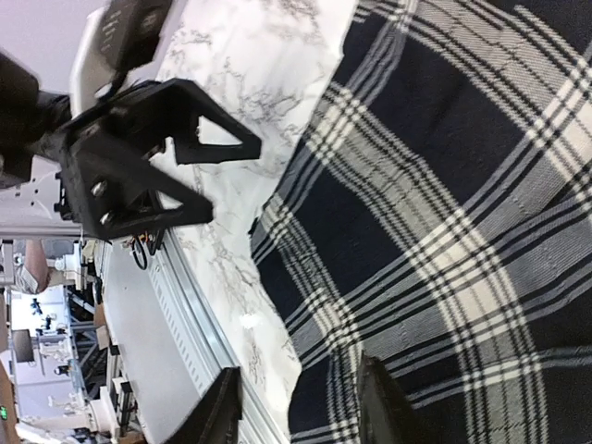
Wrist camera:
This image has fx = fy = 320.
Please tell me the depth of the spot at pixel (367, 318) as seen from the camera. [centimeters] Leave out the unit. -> 15.7
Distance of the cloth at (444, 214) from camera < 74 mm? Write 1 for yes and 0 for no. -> 0
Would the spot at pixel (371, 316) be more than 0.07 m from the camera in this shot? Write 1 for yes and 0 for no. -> 1
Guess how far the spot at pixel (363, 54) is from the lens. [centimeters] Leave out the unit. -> 14.8
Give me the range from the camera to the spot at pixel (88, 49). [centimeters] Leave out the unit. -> 13.7
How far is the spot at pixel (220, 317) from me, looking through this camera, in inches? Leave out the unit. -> 12.5
